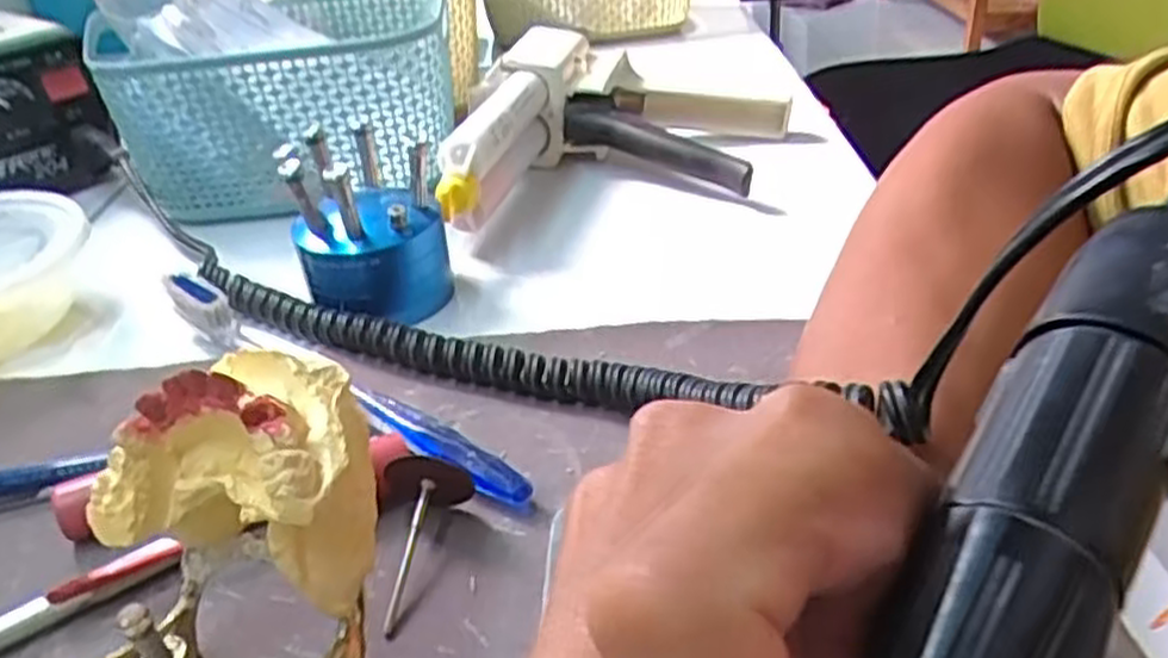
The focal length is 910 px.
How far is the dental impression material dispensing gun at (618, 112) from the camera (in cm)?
45.8
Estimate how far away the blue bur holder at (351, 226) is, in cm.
36.0
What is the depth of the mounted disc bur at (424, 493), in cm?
24.7
